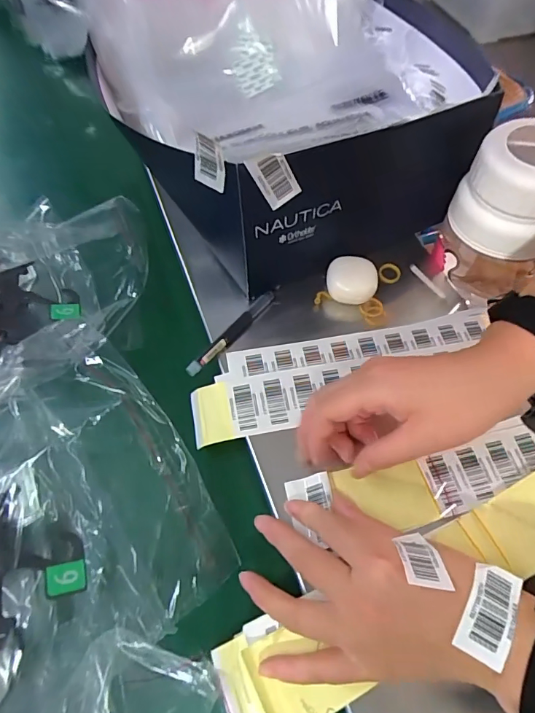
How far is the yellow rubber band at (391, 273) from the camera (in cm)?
43.8
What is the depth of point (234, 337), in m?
0.379
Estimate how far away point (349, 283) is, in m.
0.400
